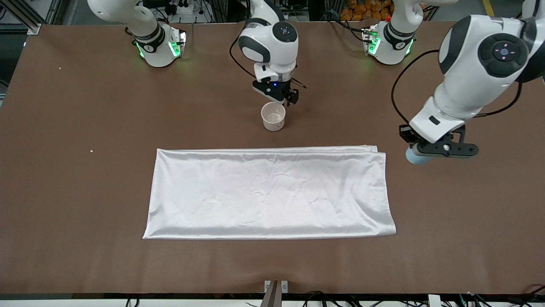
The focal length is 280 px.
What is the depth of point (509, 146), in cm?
111.5
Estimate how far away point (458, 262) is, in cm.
97.1
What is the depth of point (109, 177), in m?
1.107
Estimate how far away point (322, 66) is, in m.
1.257
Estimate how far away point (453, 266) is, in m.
0.968
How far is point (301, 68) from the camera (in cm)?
124.9
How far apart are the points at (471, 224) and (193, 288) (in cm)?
101.1
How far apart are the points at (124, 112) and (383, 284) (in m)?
1.208
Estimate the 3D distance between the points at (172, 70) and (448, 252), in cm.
131.8
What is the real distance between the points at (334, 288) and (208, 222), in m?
0.496
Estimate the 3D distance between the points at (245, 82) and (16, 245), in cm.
105.9
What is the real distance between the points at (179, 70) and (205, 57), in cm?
13.1
